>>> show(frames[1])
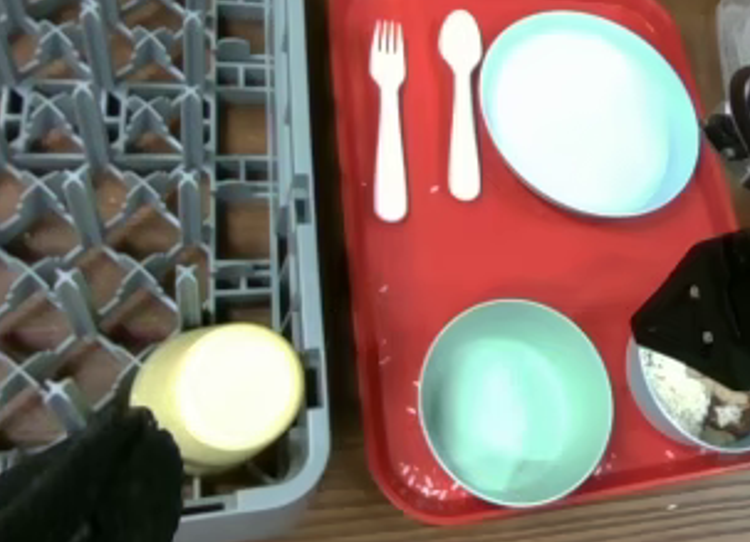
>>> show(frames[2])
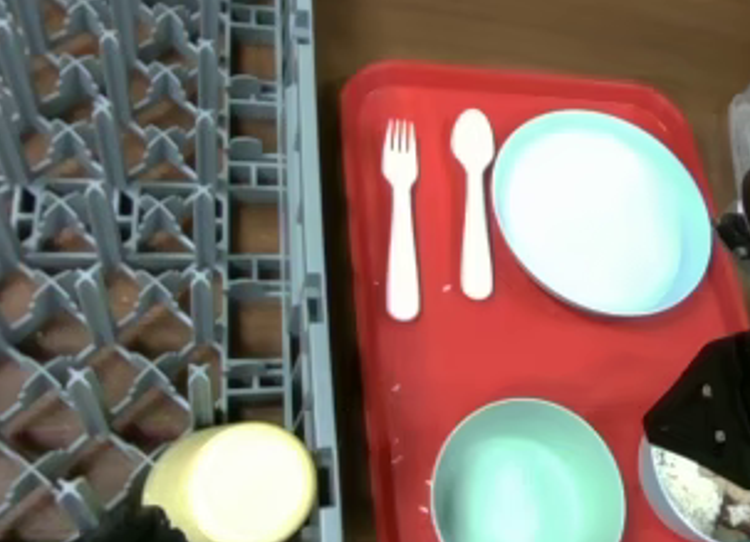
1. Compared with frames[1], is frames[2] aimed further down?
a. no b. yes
a. no
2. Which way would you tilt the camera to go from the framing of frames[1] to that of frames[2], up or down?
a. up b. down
a. up
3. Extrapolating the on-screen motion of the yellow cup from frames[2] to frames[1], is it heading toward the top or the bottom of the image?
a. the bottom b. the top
b. the top
